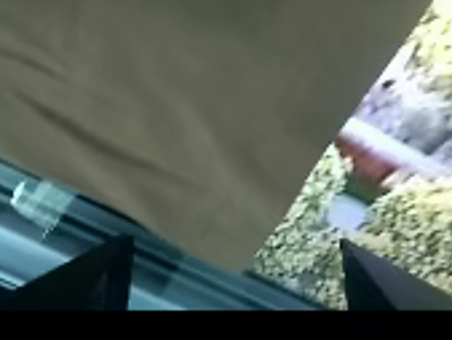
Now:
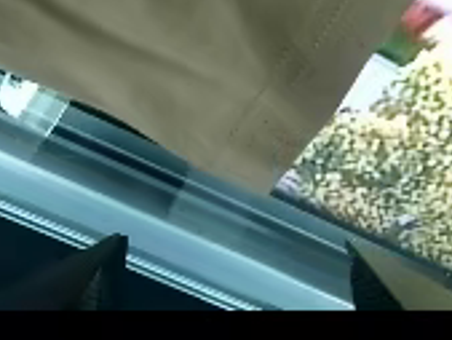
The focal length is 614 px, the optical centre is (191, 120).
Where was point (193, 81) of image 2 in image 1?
[178, 183]
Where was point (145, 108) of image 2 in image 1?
[141, 203]
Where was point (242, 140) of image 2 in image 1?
[216, 228]
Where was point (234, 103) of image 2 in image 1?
[209, 199]
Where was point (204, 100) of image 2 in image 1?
[187, 197]
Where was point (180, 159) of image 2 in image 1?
[169, 243]
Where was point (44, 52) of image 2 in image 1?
[64, 160]
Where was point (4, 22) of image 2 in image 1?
[35, 138]
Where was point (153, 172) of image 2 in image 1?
[148, 254]
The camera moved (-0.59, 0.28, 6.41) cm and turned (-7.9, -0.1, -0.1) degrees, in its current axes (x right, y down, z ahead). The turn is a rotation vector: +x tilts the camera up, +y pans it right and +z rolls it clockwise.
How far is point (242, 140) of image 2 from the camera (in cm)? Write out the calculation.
Match in image 1: (216, 228)
Lens distortion: small
With the camera's turn undone = (216, 228) rotated by (7.9, 0.1, 0.1) degrees = (217, 142)
Parallax in x = 217 - 242 = -25 px
Pixels from centre = 217 - 191 = 26 px
Depth = (focal length * move right - pixels from centre * move ahead) / parallax = (614 * (-0.59) - 26 * 6.41) / (-25) = (-362.26 - 166.66) / (-25) = -528.92 / (-25) = 21.2 cm
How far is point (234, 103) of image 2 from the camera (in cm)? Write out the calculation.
Match in image 1: (209, 199)
Lens distortion: small
With the camera's turn undone = (209, 199) rotated by (7.9, 0.1, 0.1) degrees = (210, 114)
Parallax in x = 210 - 234 = -24 px
Pixels from centre = 210 - 191 = 19 px
Depth = (focal length * move right - pixels from centre * move ahead) / parallax = (614 * (-0.59) - 19 * 6.41) / (-24) = (-362.26 - 121.79) / (-24) = -484.05 / (-24) = 20.2 cm
